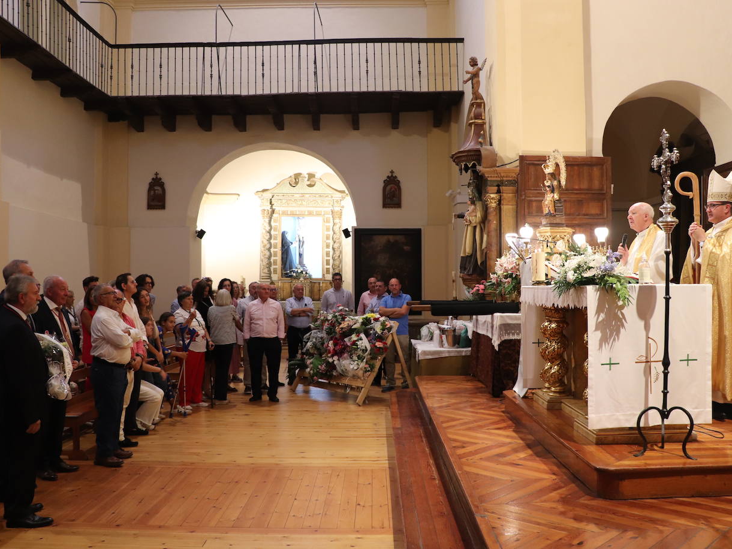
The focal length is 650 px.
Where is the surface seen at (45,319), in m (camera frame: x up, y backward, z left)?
(-0.36, -5.06, 2.51)

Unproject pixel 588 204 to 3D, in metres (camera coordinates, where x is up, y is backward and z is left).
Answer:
(0.85, -7.92, -2.71)

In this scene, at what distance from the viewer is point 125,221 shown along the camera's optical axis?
40.6ft

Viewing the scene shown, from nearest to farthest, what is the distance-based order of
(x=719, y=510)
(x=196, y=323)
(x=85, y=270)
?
(x=719, y=510) → (x=196, y=323) → (x=85, y=270)

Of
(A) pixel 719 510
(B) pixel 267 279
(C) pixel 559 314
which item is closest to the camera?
(A) pixel 719 510

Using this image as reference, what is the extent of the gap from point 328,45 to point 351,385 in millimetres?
7516

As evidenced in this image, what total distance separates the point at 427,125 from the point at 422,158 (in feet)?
2.13

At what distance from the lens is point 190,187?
12389 mm

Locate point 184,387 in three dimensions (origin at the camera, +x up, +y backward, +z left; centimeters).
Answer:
(-128, -734, 206)

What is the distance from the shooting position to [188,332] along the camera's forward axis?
7133 mm

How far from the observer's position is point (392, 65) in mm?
12678

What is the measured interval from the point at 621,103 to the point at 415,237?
4.50 metres

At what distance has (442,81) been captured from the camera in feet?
39.8

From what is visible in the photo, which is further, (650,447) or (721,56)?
(721,56)

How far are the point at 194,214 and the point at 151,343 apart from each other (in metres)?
6.48

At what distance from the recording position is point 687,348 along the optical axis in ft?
12.2

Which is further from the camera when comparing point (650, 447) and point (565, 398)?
point (565, 398)

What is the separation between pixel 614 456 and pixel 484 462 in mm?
877

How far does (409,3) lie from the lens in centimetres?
1283

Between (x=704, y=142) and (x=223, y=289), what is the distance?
295 inches

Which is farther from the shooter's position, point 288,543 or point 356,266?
point 356,266

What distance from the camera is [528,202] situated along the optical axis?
7.85 m

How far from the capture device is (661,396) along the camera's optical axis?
373 cm
